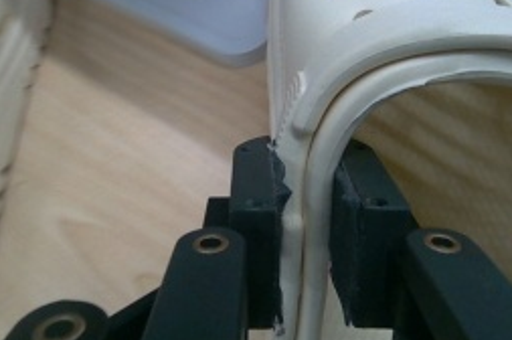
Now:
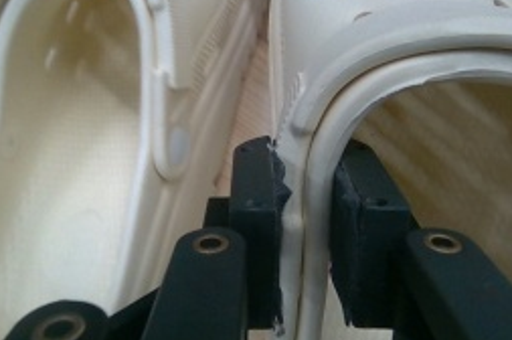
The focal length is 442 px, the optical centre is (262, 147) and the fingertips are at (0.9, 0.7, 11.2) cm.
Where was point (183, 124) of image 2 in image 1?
out of view
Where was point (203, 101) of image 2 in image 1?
out of view
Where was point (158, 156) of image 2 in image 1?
out of view
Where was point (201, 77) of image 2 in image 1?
out of view
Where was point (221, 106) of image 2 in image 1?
out of view
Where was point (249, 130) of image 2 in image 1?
[38, 126]
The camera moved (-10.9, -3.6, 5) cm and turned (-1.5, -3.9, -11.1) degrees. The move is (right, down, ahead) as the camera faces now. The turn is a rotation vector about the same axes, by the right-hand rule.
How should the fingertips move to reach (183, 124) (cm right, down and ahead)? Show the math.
In image 1: out of view, so can't triangulate
Depth: about 17.2 cm
Right of the camera = (x - centre x) * depth / focal length = (183 - 262) * 17.2 / 442 = -3.1 cm
Down from the camera = (y - centre y) * depth / focal length = (124 - 147) * 17.2 / 442 = -0.9 cm
Offset = (right, down, depth) - fingertips = (-3.1, -0.9, 17.2) - (0.9, 0.7, 11.2) = (-4.0, -1.6, 6.0) cm
Between the fingers? no
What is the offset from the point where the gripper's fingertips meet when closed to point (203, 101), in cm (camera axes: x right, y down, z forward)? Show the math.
In image 1: out of view, so can't triangulate
Depth: about 19.6 cm
Right of the camera = (x - centre x) * depth / focal length = (203 - 262) * 19.6 / 442 = -2.6 cm
Down from the camera = (y - centre y) * depth / focal length = (101 - 147) * 19.6 / 442 = -2.0 cm
Offset = (right, down, depth) - fingertips = (-2.6, -2.0, 19.6) - (0.9, 0.7, 11.2) = (-3.5, -2.7, 8.4) cm
Between the fingers? no
